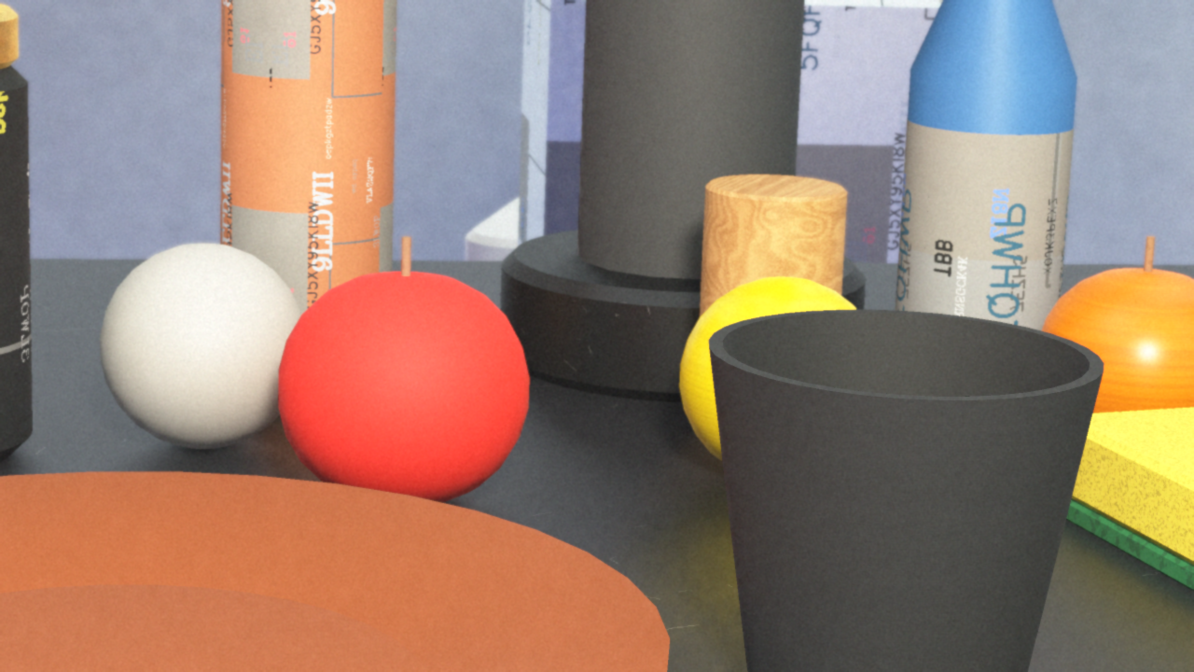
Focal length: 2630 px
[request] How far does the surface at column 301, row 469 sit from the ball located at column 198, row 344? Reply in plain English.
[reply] ~4.6cm
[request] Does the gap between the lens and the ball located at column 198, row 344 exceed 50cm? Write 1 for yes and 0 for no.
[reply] 1
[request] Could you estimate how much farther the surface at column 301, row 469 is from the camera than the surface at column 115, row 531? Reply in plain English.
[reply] Roughly 9.8cm farther from the camera.
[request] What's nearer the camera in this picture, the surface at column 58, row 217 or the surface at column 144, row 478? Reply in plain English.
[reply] The surface at column 144, row 478, by the look of it.
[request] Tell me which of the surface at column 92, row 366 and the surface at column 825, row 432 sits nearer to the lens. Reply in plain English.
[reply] The closer one is the surface at column 825, row 432.
